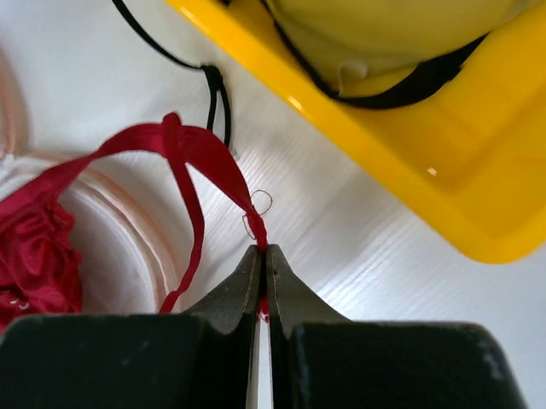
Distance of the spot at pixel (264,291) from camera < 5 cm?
No
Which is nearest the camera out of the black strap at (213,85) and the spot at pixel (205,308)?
The spot at pixel (205,308) is nearer the lens.
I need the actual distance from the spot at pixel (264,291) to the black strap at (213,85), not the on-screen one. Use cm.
roughly 14.0 cm
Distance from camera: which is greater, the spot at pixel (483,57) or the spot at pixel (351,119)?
It's the spot at pixel (483,57).
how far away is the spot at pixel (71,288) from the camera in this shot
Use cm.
19.3 cm, roughly.
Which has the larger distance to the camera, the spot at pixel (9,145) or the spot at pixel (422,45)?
The spot at pixel (9,145) is further away.
